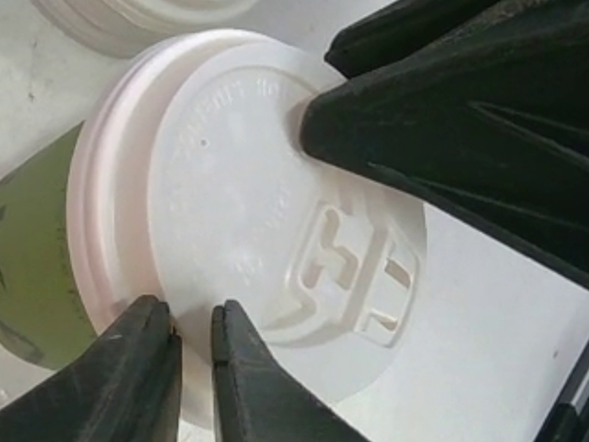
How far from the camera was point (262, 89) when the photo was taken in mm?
168

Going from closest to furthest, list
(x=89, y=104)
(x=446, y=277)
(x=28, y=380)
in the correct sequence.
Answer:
(x=28, y=380)
(x=89, y=104)
(x=446, y=277)

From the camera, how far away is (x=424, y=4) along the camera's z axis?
17.8cm

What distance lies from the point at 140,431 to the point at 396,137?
85 millimetres

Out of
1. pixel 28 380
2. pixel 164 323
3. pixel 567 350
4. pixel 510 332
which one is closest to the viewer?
pixel 164 323

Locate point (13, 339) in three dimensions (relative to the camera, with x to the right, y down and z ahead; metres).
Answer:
(-0.078, 0.033, 0.214)

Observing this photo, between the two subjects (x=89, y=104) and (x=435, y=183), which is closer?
(x=435, y=183)

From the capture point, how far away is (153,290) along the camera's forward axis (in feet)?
0.481

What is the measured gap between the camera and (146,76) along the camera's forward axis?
15.7 centimetres

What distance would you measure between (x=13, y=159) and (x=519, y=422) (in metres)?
0.307

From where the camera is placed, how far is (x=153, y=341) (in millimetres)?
121

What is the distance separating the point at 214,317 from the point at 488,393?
307 mm

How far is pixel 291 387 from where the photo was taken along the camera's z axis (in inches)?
3.89

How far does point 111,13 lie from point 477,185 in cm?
14.1

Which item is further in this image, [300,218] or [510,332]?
[510,332]

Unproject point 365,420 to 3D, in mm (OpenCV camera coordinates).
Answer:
(30, 87, 353)

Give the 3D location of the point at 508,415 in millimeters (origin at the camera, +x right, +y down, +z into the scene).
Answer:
(111, 102, 430)

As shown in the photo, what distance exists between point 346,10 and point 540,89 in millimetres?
241

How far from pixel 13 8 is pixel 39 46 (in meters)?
0.015

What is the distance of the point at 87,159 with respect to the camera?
150mm

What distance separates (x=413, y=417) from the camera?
375 millimetres

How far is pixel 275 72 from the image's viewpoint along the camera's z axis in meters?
0.171

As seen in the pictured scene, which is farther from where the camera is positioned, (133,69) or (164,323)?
(133,69)
